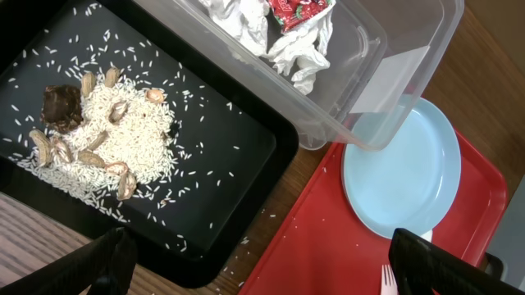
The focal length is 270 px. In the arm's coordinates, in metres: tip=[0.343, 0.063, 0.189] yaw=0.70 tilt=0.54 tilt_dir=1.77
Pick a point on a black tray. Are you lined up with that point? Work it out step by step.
Black tray: pixel (38, 23)
Going straight down, the gripper lands at: (209, 181)
Offset right in the picture ≈ -0.156 m
Offset up in the picture ≈ 0.146 m
Picture right, in the arm's axes = (cos(yaw), sin(yaw)) = (cos(0.70), sin(0.70)) = (0.765, 0.644)
Picture up, in the arm's axes = (-sin(yaw), cos(yaw)) = (-0.644, 0.765)
Move = offset right × picture right + offset up × picture up = -0.156 × (0.765, 0.644) + 0.146 × (-0.644, 0.765) = (-0.213, 0.011) m
Goal = tip + move = (0.343, 0.063) + (-0.213, 0.011) = (0.130, 0.074) m
Distance to move = √((-0.213)² + 0.011²) = 0.213 m
Lined up (within 0.02 m)? 0.213 ≥ 0.02, so no
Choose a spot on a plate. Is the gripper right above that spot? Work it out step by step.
Plate: pixel (399, 179)
Going straight down, the gripper lands at: (209, 181)
Offset right in the picture ≈ 0.249 m
Offset up in the picture ≈ -0.001 m
Picture right, in the arm's axes = (cos(yaw), sin(yaw)) = (cos(0.70), sin(0.70)) = (0.765, 0.644)
Picture up, in the arm's axes = (-sin(yaw), cos(yaw)) = (-0.644, 0.765)
Move = offset right × picture right + offset up × picture up = 0.249 × (0.765, 0.644) + (-0.001) × (-0.644, 0.765) = (0.191, 0.160) m
Goal = tip + move = (0.343, 0.063) + (0.191, 0.160) = (0.534, 0.223) m
Distance to move = √(0.191² + 0.160²) = 0.249 m
Lined up (within 0.02 m)? 0.249 ≥ 0.02, so no
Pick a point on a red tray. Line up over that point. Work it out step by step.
Red tray: pixel (323, 258)
Going straight down, the gripper lands at: (209, 181)
Offset right in the picture ≈ 0.139 m
Offset up in the picture ≈ -0.097 m
Picture right, in the arm's axes = (cos(yaw), sin(yaw)) = (cos(0.70), sin(0.70)) = (0.765, 0.644)
Picture up, in the arm's axes = (-sin(yaw), cos(yaw)) = (-0.644, 0.765)
Move = offset right × picture right + offset up × picture up = 0.139 × (0.765, 0.644) + (-0.097) × (-0.644, 0.765) = (0.169, 0.015) m
Goal = tip + move = (0.343, 0.063) + (0.169, 0.015) = (0.512, 0.078) m
Distance to move = √(0.169² + 0.015²) = 0.170 m
Lined up before moving (within 0.02 m)? 0.170 ≥ 0.02, so no
